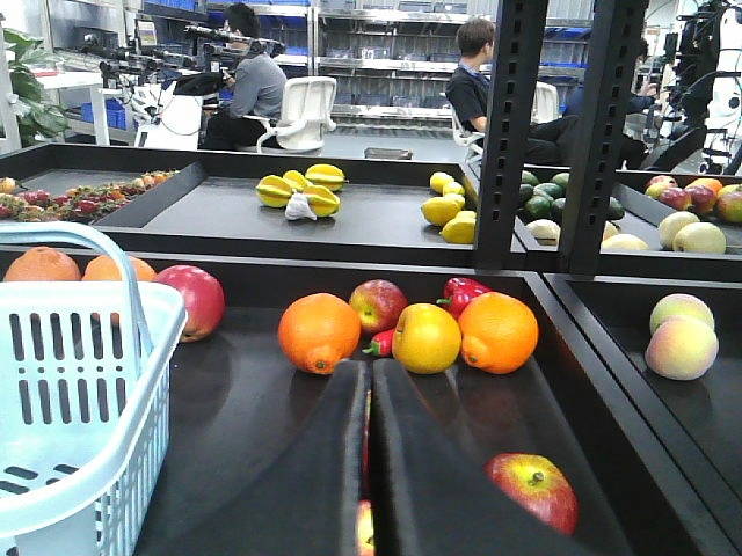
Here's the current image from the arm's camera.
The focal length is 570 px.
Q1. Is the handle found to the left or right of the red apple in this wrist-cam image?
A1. Left.

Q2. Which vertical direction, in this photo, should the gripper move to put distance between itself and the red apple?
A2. Up.

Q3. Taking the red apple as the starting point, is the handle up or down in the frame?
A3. Up.

